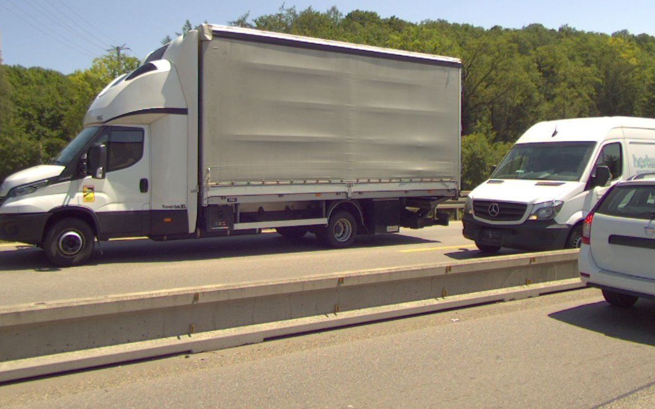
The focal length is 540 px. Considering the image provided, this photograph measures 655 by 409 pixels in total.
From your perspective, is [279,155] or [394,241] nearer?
[279,155]

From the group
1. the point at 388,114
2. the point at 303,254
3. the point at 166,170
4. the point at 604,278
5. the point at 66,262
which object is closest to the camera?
the point at 604,278

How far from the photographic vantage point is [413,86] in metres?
11.4

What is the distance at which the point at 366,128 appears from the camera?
424 inches

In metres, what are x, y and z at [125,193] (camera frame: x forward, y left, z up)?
(8.32, 3.22, 0.16)

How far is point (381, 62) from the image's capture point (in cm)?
1086

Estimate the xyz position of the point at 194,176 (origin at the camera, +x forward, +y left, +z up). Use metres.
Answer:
(9.02, 2.27, 0.46)

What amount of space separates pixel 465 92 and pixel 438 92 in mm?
818

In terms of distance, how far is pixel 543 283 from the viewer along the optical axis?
729cm

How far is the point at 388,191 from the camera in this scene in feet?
36.9

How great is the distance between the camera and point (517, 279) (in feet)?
23.3

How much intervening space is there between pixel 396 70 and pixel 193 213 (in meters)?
5.06

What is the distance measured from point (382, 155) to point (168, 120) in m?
4.44

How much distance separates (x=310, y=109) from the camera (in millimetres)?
9922

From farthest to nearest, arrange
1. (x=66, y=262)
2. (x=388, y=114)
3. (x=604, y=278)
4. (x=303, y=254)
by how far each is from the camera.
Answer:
(x=388, y=114) > (x=303, y=254) > (x=66, y=262) > (x=604, y=278)

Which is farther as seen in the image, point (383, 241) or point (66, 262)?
point (383, 241)

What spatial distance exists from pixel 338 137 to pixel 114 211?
170 inches

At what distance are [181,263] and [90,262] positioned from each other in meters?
1.40

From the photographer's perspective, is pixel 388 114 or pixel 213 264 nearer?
pixel 213 264

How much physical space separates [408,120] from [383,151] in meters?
0.97

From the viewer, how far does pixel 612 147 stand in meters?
10.3

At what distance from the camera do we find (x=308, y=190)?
10040 millimetres

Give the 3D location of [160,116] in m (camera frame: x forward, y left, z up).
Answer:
(8.72, 2.79, 1.41)
